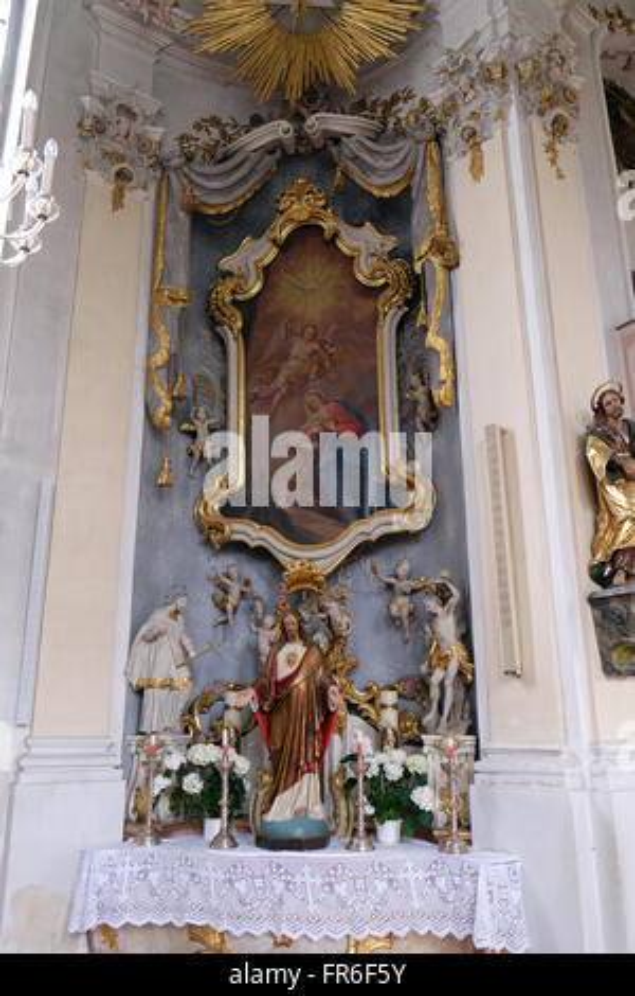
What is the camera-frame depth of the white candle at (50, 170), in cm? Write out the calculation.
Opposite edges: (51, 138), (48, 196)
Real size parallel to the image plane ≈ 27.1 cm
Size in pixels = √((51 - 48)² + (196 - 138)²) = 58 px
Focal length ≈ 830 px
Depth = focal length × real size / size in pixels = 830 × 27.1 / 58 = 387.8 cm
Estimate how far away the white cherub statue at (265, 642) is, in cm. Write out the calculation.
Opposite edges: (253, 622), (261, 666)
Real size parallel to the image plane ≈ 32.7 cm
Size in pixels = √((261 - 253)² + (666 - 622)²) = 45 px
Depth = focal length × real size / size in pixels = 830 × 32.7 / 45 = 603.1 cm
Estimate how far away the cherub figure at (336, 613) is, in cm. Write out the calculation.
Opposite edges: (329, 593), (342, 637)
Real size parallel to the image plane ≈ 33.7 cm
Size in pixels = √((342 - 329)² + (637 - 593)²) = 46 px
Depth = focal length × real size / size in pixels = 830 × 33.7 / 46 = 608.1 cm
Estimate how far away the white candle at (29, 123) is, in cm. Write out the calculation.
Opposite edges: (31, 90), (25, 150)
Real size parallel to the image plane ≈ 27.2 cm
Size in pixels = √((31 - 25)² + (150 - 90)²) = 60 px
Depth = focal length × real size / size in pixels = 830 × 27.2 / 60 = 376.3 cm
